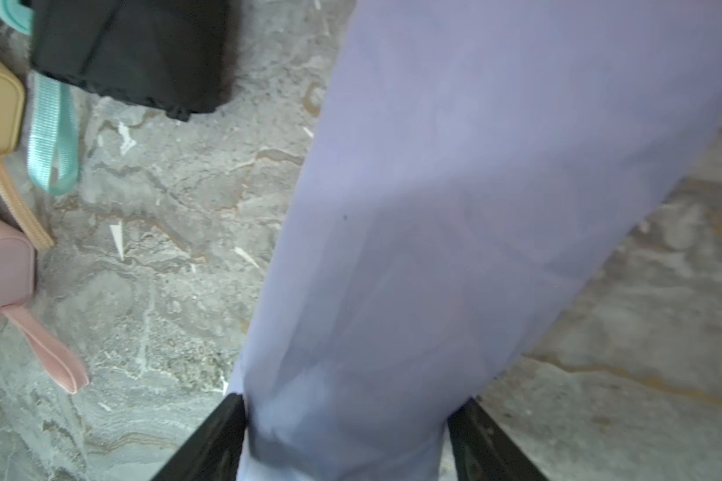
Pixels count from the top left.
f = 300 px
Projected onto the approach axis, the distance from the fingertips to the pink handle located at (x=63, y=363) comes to 68 millimeters.
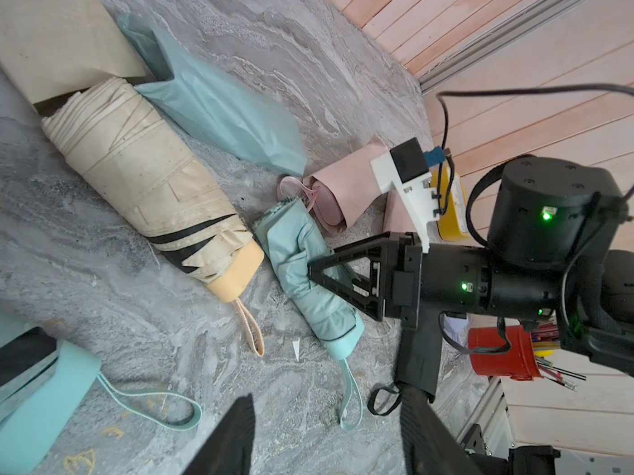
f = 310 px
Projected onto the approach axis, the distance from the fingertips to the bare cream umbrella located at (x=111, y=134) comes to 119 millimeters.
